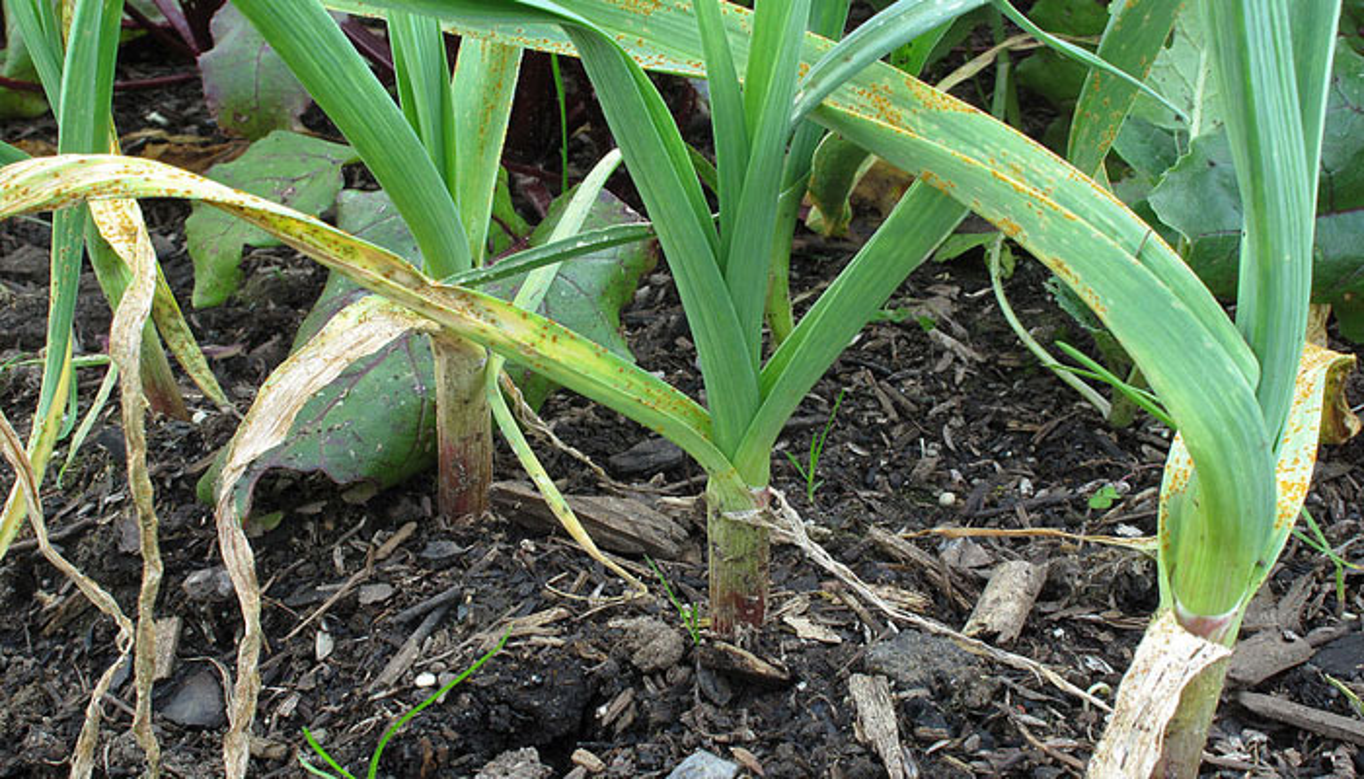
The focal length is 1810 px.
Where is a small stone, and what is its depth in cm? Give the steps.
Location: (934, 668)
Endpoints: (871, 647), (996, 692)
Span in the image = sqrt((996 - 871)**2 + (692 - 647)**2) = 133 px
Physical span ~ 5.9 cm
Depth = focal length * physical span / span in the image = 1810 * 5.9 / 133 = 80.3 cm
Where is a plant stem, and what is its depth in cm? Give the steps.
Location: (462, 427)
Endpoints: (458, 339), (466, 515)
Span in the image = sqrt((466 - 458)**2 + (515 - 339)**2) = 176 px
Physical span ~ 8.5 cm
Depth = focal length * physical span / span in the image = 1810 * 8.5 / 176 = 87.4 cm
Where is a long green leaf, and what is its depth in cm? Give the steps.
Location: (679, 226)
Endpoints: (593, 32), (745, 425)
Span in the image = sqrt((745 - 593)**2 + (425 - 32)**2) = 421 px
Physical span ~ 16.2 cm
Depth = focal length * physical span / span in the image = 1810 * 16.2 / 421 = 69.6 cm
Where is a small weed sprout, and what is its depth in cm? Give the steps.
Location: (817, 452)
Endpoints: (805, 499), (838, 390)
Span in the image = sqrt((838 - 805)**2 + (499 - 390)**2) = 114 px
Physical span ~ 6.1 cm
Depth = focal length * physical span / span in the image = 1810 * 6.1 / 114 = 96.9 cm
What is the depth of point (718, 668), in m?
0.802
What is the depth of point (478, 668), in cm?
81.9
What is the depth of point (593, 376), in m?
0.711
